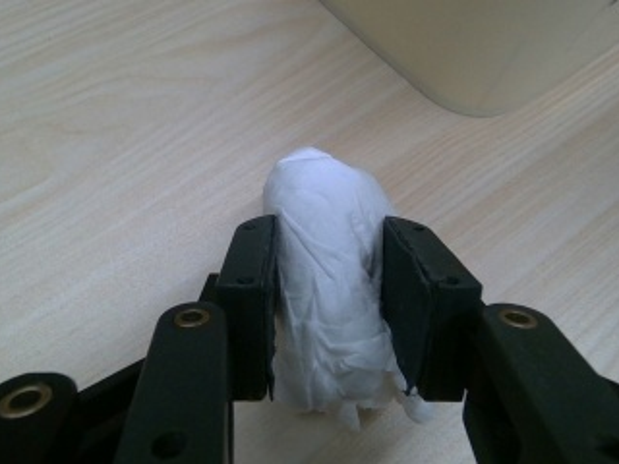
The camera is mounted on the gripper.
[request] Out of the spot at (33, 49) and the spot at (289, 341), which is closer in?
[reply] spot at (289, 341)
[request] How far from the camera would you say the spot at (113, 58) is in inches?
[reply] 6.7
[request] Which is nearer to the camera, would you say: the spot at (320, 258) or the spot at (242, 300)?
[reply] spot at (242, 300)
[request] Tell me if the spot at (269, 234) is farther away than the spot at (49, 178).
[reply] no
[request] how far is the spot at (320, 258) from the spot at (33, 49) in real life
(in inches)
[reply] 6.3
